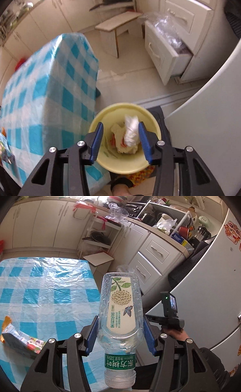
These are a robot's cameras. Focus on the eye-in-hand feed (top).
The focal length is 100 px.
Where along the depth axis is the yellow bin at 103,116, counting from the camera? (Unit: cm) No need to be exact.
31 centimeters
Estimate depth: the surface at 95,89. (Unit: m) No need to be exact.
0.49 meters
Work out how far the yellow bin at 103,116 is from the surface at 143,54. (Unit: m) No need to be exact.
0.61 meters
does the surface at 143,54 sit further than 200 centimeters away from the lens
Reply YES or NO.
NO
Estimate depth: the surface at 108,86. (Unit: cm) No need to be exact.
63 centimeters
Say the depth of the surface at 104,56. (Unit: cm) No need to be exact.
76 centimeters
